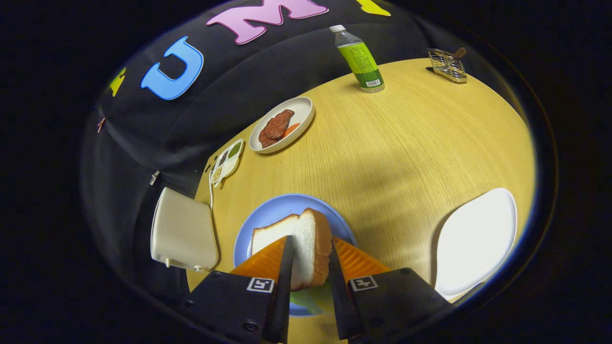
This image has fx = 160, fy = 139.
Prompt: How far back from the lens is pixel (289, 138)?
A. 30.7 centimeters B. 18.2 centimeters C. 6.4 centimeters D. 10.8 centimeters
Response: A

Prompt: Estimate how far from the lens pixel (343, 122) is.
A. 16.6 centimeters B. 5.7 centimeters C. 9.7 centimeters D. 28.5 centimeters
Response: D

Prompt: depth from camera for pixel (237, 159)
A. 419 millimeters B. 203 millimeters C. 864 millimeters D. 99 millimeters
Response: A

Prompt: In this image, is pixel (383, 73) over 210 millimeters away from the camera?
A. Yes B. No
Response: A

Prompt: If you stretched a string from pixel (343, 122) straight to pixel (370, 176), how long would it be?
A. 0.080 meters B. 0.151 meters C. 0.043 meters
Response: B

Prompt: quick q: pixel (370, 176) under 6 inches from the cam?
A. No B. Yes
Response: A

